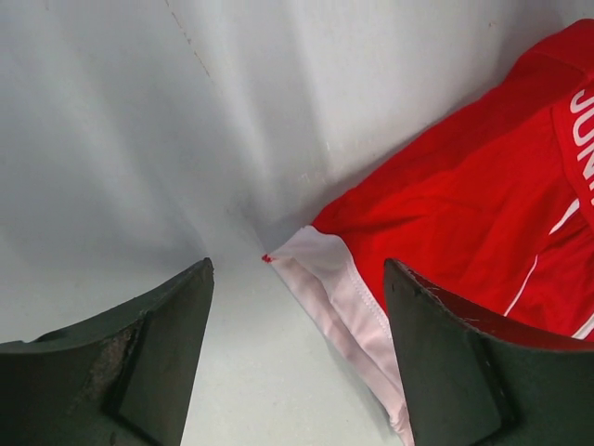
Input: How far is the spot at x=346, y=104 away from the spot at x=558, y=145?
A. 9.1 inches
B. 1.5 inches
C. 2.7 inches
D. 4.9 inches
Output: D. 4.9 inches
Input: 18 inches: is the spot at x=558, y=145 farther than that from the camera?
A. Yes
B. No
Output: B. No
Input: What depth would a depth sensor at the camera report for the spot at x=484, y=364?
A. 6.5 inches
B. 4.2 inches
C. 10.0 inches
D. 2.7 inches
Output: D. 2.7 inches
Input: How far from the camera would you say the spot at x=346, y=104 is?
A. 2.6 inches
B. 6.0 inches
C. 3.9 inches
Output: B. 6.0 inches
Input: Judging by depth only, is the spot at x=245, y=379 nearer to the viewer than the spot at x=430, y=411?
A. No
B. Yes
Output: A. No
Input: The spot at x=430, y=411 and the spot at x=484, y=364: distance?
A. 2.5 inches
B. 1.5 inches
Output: B. 1.5 inches
